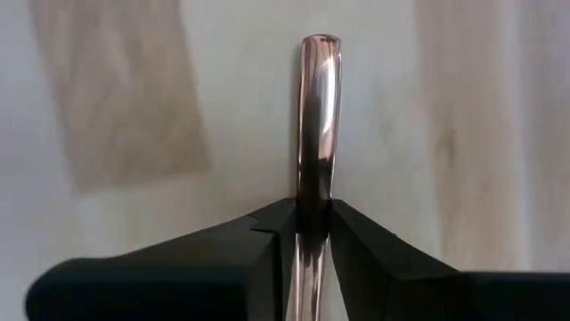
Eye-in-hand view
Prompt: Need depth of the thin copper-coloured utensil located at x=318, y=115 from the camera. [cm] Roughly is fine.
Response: 10

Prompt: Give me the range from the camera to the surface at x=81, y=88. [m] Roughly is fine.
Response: 0.09

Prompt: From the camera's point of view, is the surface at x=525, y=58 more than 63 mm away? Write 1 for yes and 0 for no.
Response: 1

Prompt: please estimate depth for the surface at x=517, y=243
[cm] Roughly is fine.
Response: 12

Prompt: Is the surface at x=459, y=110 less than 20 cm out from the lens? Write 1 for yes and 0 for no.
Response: 1

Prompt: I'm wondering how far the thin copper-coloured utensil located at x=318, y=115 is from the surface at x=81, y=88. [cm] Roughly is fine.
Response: 8

